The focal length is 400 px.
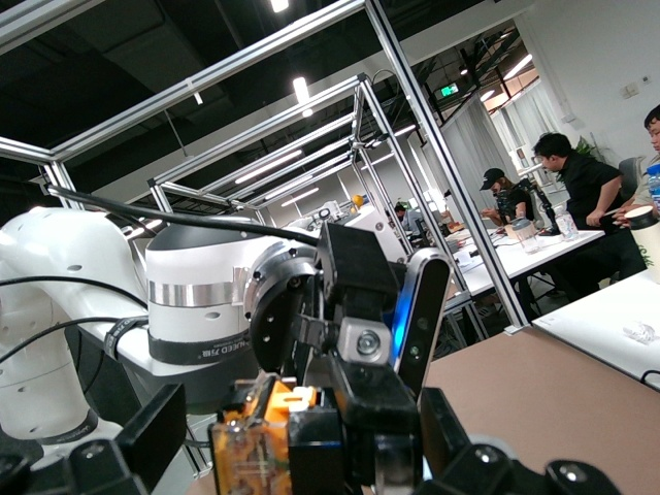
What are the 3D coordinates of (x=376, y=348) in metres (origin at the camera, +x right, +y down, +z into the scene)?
(0.017, 0.038, 0.152)

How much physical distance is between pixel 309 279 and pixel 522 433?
2.575 ft

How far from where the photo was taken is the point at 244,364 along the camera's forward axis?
30.1 cm

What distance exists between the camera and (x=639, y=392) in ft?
2.496

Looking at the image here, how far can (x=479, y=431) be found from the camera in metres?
0.868

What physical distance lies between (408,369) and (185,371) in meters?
0.179

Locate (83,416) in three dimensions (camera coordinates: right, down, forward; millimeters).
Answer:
(-410, 274, 649)

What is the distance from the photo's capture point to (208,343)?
292 millimetres

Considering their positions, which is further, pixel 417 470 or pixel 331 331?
pixel 331 331

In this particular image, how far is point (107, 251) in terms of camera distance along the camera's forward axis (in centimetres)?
44.7

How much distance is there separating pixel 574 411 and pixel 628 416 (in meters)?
0.092

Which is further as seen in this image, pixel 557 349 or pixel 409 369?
pixel 557 349

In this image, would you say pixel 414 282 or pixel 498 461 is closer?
pixel 498 461

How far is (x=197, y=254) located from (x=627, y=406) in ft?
2.774

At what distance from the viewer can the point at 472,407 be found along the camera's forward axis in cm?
96.6

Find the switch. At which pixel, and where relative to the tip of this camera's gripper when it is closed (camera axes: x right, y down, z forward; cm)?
(270,413), offset (-1.1, -0.3, -2.6)

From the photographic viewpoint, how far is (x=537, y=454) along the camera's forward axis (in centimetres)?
72.7

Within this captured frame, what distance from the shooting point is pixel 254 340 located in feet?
0.798
